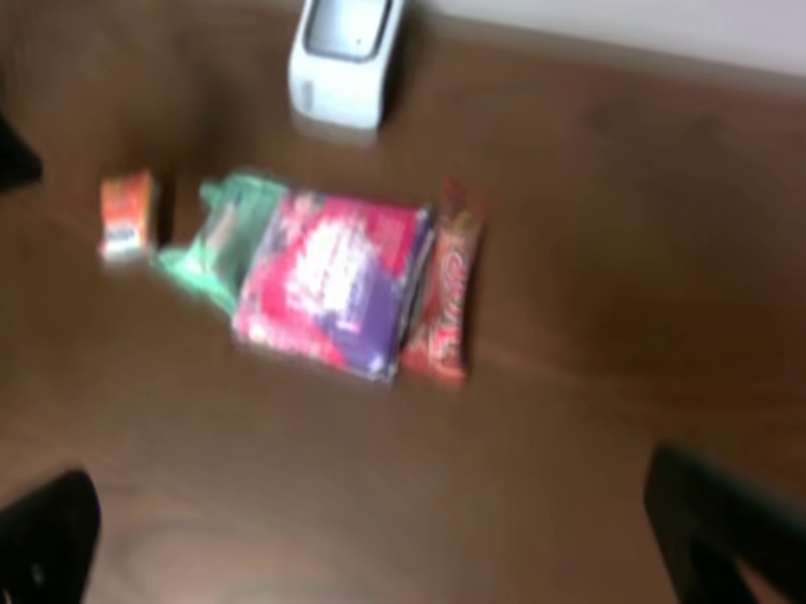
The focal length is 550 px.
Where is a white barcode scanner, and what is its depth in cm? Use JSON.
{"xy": [348, 27], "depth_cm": 46.8}
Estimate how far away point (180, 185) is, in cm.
51.7
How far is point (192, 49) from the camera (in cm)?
57.6
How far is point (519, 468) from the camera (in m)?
0.40
